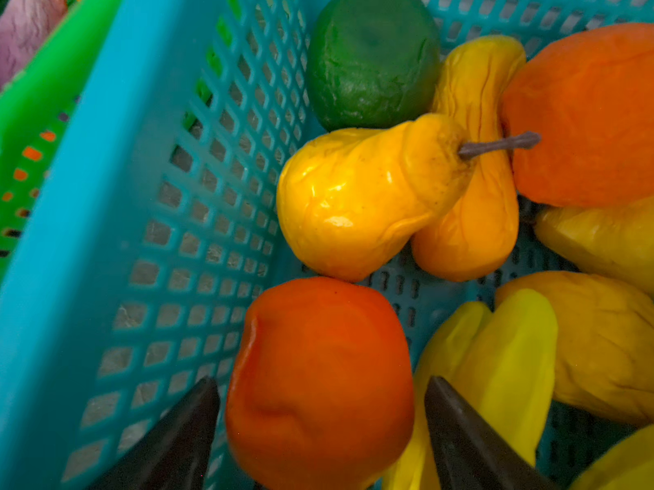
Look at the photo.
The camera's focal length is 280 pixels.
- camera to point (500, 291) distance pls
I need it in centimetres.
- 13.2 centimeters
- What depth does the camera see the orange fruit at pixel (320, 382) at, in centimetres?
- 8.1 centimeters
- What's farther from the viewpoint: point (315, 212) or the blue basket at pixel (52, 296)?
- point (315, 212)
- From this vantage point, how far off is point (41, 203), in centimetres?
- 5.7 centimeters
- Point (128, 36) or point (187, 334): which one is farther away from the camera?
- point (187, 334)
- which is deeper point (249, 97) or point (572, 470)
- point (572, 470)
